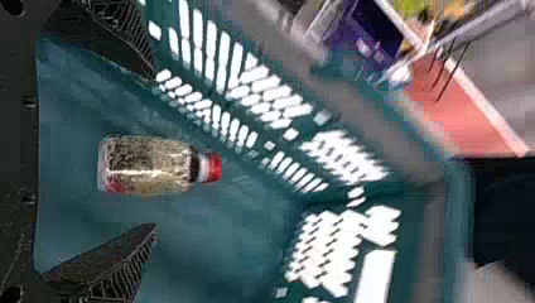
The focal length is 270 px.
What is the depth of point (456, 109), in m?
2.404
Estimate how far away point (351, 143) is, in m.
0.273
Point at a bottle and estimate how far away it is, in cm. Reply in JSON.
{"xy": [149, 166], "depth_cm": 24.8}
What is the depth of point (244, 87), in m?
0.270
